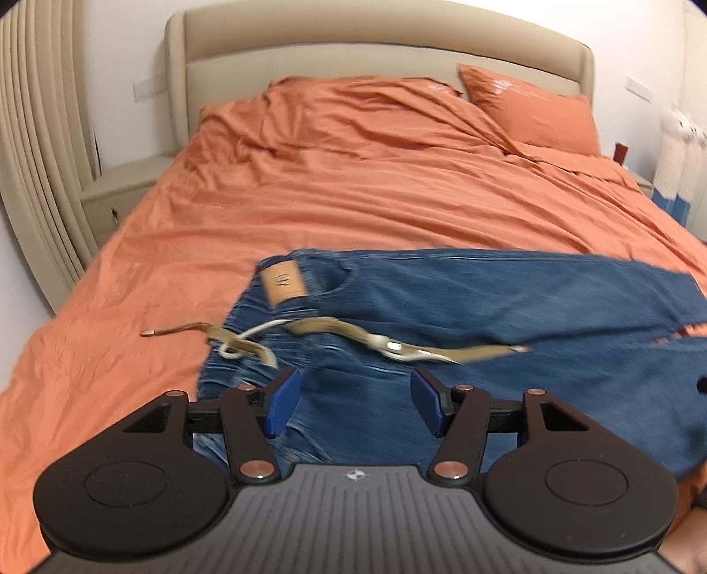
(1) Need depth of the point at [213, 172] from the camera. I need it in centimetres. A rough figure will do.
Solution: 73 cm
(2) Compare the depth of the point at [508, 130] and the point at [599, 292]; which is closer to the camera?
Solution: the point at [599, 292]
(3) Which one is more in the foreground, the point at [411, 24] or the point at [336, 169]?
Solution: the point at [336, 169]
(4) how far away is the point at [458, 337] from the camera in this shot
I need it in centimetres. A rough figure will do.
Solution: 36 cm
